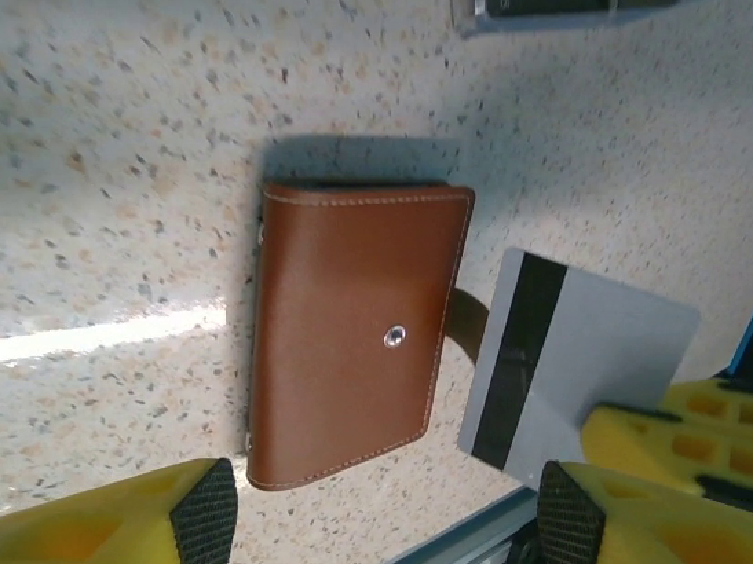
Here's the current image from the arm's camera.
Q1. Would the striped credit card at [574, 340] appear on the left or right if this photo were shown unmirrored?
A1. right

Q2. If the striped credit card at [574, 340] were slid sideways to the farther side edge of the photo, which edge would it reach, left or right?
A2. left

